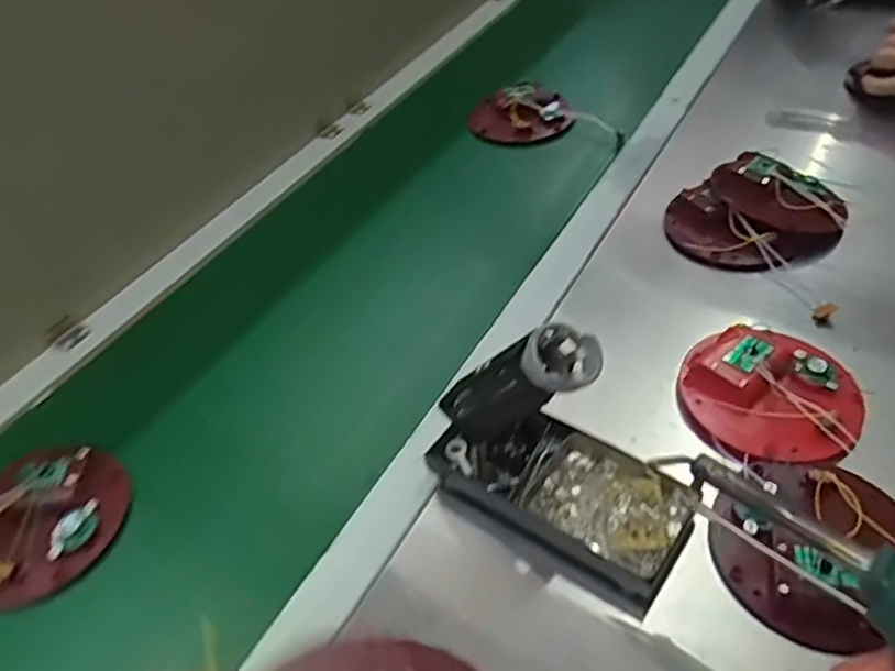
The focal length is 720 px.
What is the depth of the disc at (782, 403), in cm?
51.3
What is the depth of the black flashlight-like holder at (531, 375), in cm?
43.5
